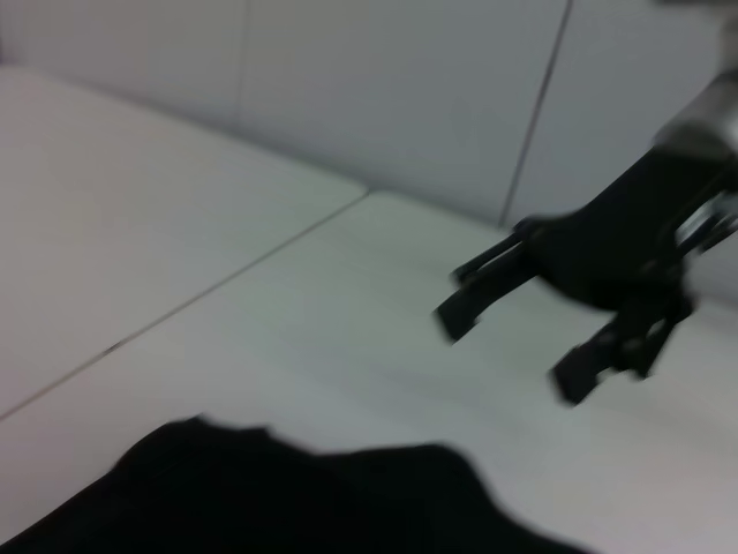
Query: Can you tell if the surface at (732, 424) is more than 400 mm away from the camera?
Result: yes
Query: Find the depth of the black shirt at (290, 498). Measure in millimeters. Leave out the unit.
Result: 394
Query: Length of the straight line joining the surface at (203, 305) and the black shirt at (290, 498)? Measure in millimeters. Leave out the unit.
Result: 219
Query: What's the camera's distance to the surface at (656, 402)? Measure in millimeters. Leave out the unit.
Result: 575
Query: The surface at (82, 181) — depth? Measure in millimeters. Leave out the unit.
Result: 725
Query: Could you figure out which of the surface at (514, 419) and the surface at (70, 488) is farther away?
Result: surface at (514, 419)
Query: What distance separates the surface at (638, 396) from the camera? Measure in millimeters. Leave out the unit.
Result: 576
